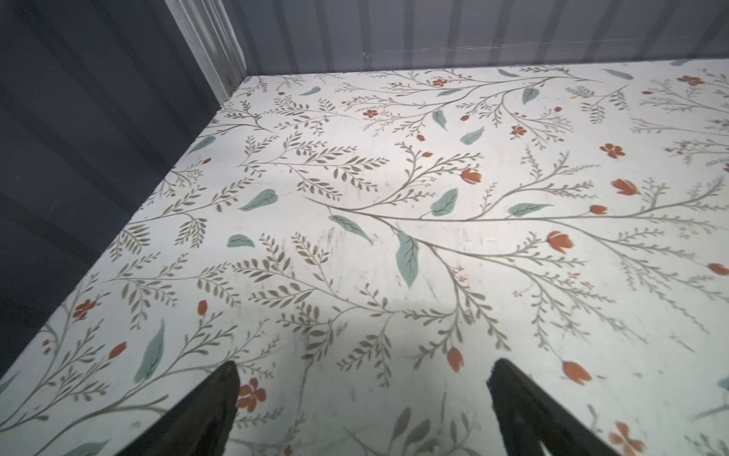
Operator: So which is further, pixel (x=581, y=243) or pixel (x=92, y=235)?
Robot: Pixel (x=92, y=235), by depth.
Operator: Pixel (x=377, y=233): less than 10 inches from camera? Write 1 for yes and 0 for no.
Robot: 1
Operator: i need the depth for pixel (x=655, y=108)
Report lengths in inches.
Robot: It's roughly 9.2 inches from the lens.
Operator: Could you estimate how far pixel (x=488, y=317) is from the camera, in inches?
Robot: 5.7 inches.
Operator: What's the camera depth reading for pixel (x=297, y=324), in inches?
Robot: Depth: 6.0 inches.
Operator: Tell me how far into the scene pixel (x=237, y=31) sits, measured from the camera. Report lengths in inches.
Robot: 14.3 inches, roughly.
